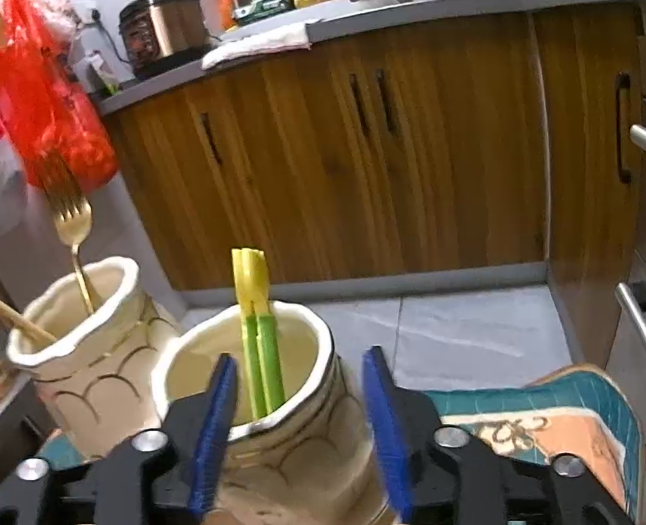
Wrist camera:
Determine whether the point at 513,514 or the point at 362,452 is closer to the camera.
point at 513,514
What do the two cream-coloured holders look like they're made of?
Glazed ceramic
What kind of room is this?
It looks like a kitchen with brown cabinets and a grey tiled floor.
Please tell me the depth of the spot at 263,420 as seen from the camera. Answer in cm. Leave out the unit.
13
Tell me which of the spot at 565,420 and the point at 517,311 sits nearer to the lens.
spot at 565,420
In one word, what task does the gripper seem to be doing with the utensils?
Sorting
distance camera the point at 382,333
Answer in cm. Leave out the unit.
109
